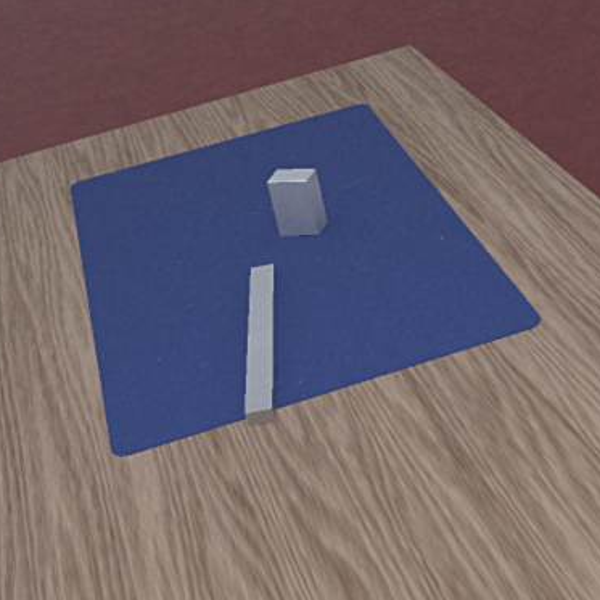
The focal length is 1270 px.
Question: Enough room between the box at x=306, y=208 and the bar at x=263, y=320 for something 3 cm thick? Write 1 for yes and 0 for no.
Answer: 1

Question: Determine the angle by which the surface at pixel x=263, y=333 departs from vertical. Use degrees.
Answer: 90°.

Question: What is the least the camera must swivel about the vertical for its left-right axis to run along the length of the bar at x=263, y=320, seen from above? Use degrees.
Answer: 89°.

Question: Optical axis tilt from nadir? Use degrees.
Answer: 60°.

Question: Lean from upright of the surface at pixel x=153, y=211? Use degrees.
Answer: 90°.

